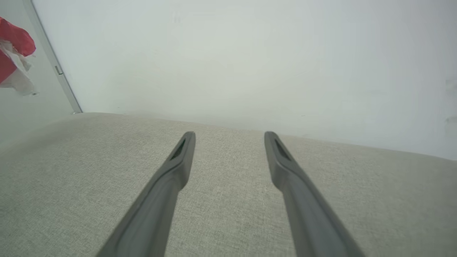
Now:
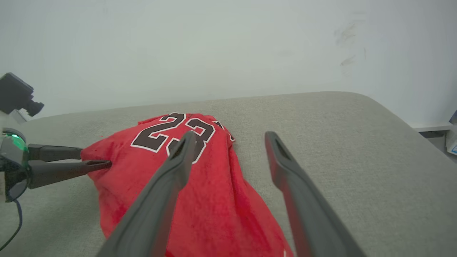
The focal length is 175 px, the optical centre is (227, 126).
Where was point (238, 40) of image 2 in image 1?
[316, 70]
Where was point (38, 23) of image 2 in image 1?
[112, 21]
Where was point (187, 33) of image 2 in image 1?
[259, 54]
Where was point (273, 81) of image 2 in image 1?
[348, 124]
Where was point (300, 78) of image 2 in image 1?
[385, 127]
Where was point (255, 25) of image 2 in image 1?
[343, 56]
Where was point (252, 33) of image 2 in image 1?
[336, 64]
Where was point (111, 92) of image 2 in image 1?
[163, 100]
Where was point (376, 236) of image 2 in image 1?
out of view
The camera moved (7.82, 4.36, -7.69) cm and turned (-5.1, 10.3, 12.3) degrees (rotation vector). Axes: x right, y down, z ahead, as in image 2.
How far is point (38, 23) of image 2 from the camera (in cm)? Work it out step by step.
Same point in image 1: (112, 21)
Lens distortion: too large to triangulate
Depth ≈ 54.6 cm
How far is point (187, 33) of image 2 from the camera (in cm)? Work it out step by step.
Same point in image 1: (259, 54)
Lens distortion: small
Corrected for the turn = (259, 54) rotated by (5.1, -10.3, -12.3) degrees = (210, 34)
Disparity in x = 210 - 187 = 23 px
Pixels from centre = 210 - 227 = -17 px
Depth = (focal length * move right - pixels from centre * move ahead) / disparity = (175 * 7.82 - (-17) * (-7.69)) / 23 = (1368.5 - 130.73) / 23 = 1237.77 / 23 = 53.8 cm
